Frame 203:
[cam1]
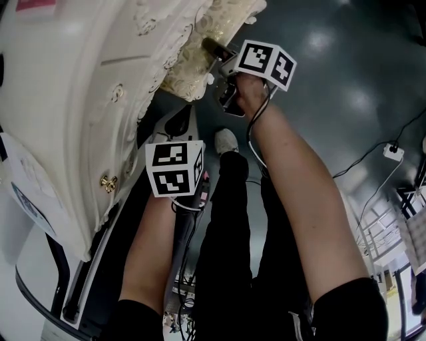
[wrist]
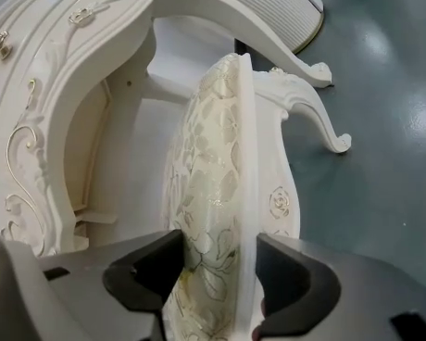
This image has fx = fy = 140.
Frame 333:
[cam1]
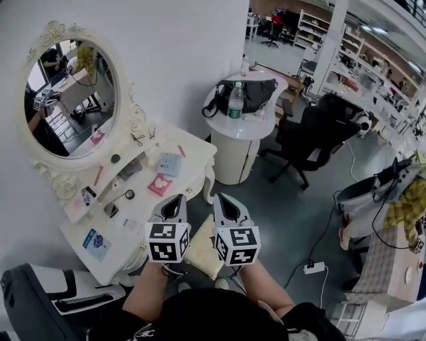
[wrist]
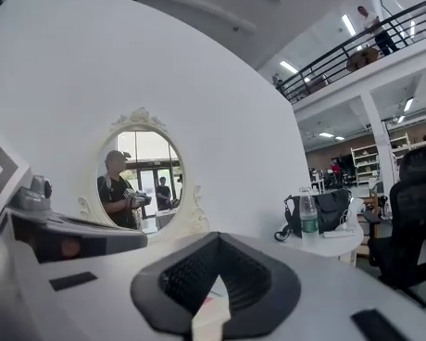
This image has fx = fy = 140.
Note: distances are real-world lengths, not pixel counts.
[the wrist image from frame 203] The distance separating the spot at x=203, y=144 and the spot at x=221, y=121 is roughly 2.2 centimetres.
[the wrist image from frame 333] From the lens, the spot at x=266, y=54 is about 343.7 centimetres away.
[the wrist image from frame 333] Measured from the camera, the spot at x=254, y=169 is 101.0 centimetres away.
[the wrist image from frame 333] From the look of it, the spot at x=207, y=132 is 86.0 centimetres from the camera.
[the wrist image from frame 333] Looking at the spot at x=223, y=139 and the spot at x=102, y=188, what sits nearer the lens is the spot at x=102, y=188.
